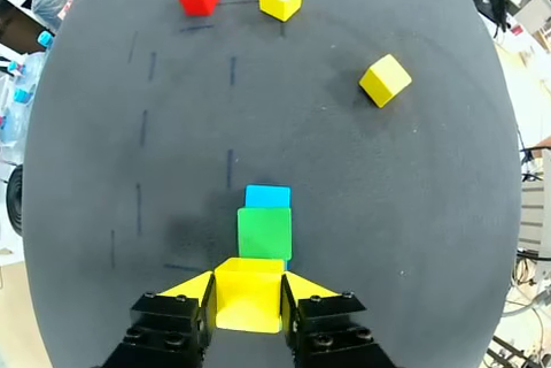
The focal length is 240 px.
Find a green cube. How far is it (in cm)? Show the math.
Pixel: (264, 235)
Opposite edges: (238, 234), (290, 234)
Size in the image = 290 - 238 = 52 px
True size: about 2.9 cm
Depth = focal length * true size / size in the image = 240 * 2.9 / 52 = 13.4 cm
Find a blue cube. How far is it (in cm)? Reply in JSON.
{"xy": [266, 197], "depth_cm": 16.2}
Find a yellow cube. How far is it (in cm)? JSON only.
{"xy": [250, 297], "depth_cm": 9.7}
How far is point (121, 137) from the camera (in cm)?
20.9
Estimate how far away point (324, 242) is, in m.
0.18
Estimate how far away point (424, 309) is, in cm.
16.9
